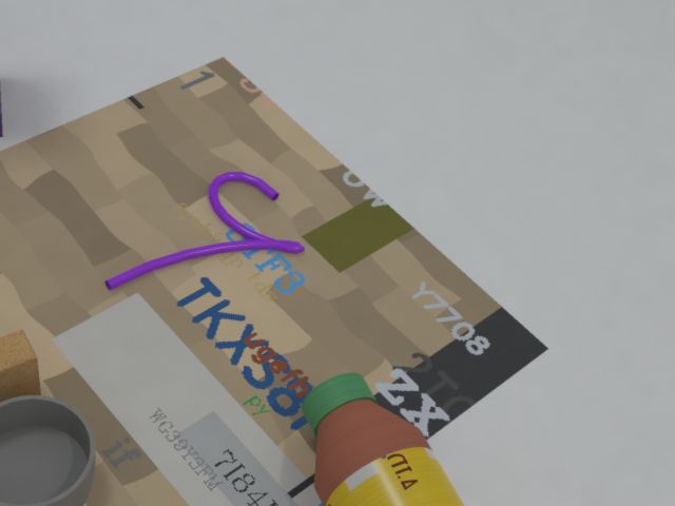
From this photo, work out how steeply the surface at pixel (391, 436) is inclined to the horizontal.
Approximately 7°
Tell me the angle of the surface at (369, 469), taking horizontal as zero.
Approximately 26°
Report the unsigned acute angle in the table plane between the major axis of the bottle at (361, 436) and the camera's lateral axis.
Approximately 64°
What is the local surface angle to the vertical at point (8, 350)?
Approximately 90°
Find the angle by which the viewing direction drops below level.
Approximately 48°
